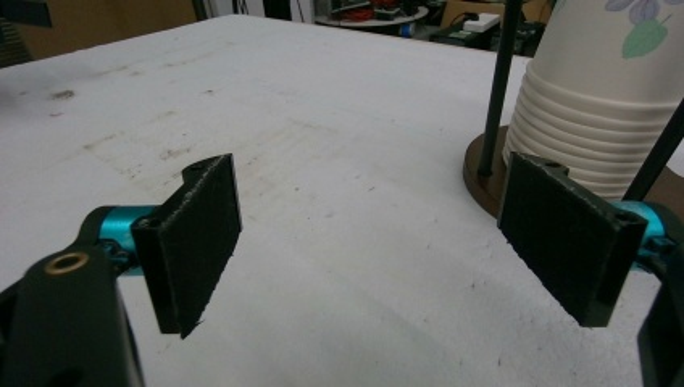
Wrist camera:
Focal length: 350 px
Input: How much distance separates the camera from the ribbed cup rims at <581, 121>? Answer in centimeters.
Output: approx. 15.0 cm
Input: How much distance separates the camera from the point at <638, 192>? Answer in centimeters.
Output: approx. 15.0 cm
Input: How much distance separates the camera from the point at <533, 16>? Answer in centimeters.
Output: approx. 224.1 cm
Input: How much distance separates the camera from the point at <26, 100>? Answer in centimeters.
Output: approx. 35.1 cm
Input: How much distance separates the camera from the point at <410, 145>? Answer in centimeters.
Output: approx. 24.2 cm
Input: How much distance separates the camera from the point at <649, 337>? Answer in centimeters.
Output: approx. 6.2 cm
